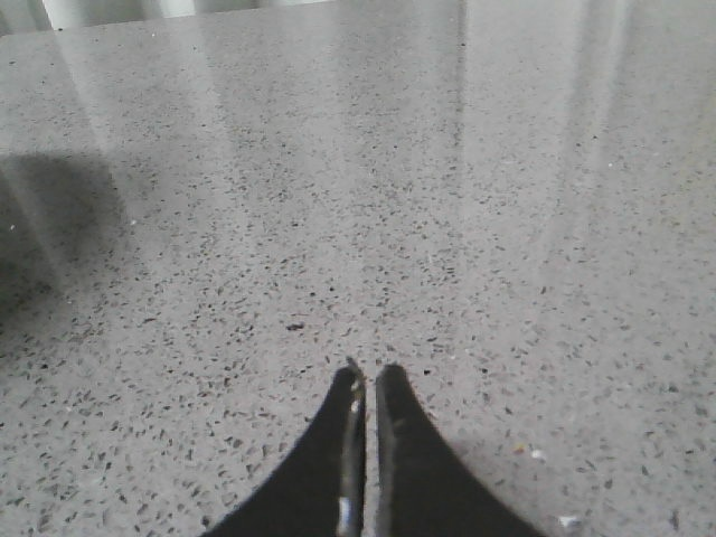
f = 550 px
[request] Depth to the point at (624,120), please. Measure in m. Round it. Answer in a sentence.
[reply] The point at (624,120) is at a depth of 0.30 m.
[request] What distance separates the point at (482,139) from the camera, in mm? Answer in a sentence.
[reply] From where the picture was taken, the point at (482,139) is about 300 mm away.
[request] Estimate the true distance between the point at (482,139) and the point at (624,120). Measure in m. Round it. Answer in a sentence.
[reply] distance from the point at (482,139) to the point at (624,120) is roughly 0.08 m
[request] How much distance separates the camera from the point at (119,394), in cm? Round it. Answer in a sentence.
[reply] The depth of the point at (119,394) is 17 cm.
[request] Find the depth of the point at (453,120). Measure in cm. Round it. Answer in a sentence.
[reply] Relative to the camera, the point at (453,120) sits at a depth of 32 cm.
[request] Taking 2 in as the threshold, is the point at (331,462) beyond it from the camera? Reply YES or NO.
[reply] YES.
